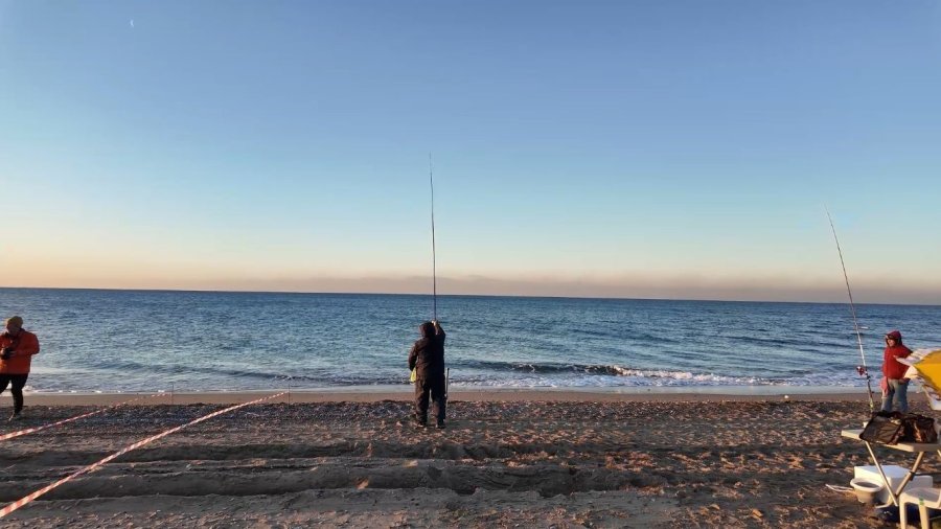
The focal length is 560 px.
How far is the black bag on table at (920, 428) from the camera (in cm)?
423.4
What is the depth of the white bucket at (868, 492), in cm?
515.6
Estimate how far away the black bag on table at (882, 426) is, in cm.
438.7
